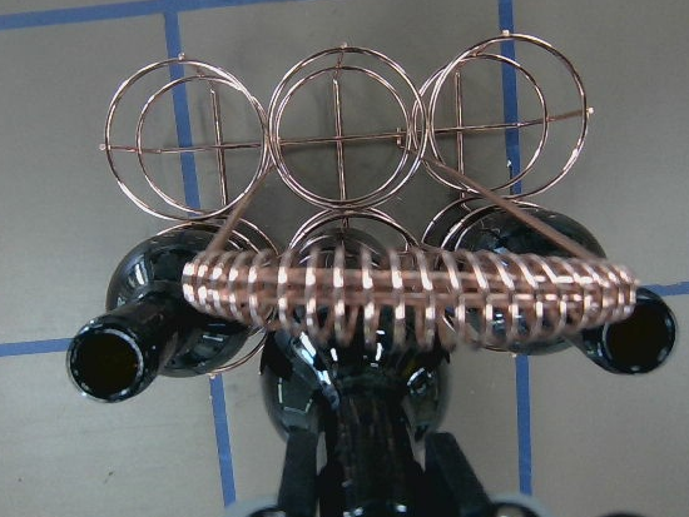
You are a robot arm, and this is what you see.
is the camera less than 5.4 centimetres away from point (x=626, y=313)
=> No
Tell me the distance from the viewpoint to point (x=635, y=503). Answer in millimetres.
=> About 477 millimetres
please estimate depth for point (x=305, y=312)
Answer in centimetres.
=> About 11.3 centimetres
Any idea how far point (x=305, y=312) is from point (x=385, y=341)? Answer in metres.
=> About 0.078 metres
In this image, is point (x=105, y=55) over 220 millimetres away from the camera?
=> Yes
